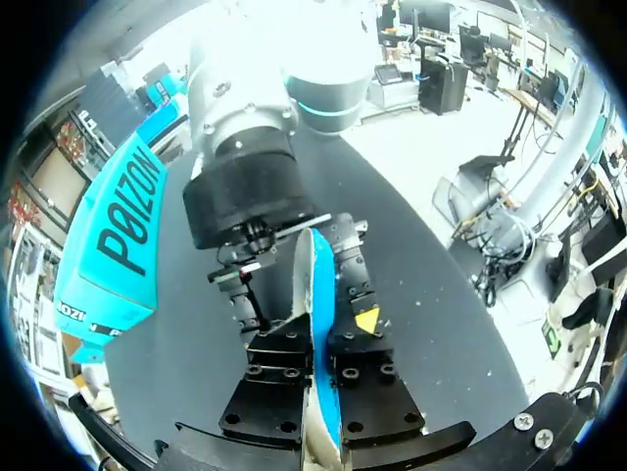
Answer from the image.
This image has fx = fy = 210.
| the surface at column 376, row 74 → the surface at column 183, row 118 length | 1.466 m |
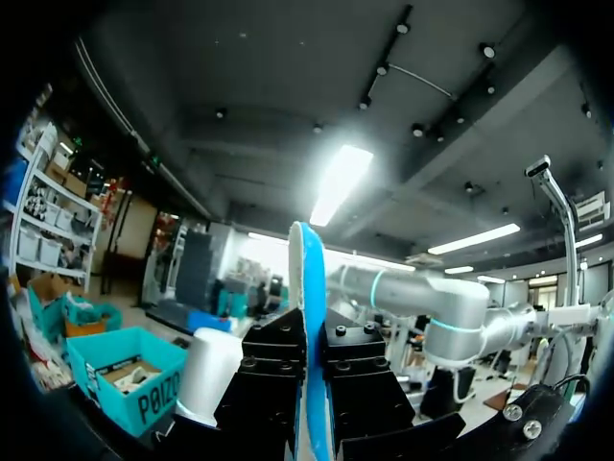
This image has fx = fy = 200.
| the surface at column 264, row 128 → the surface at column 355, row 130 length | 1.126 m |
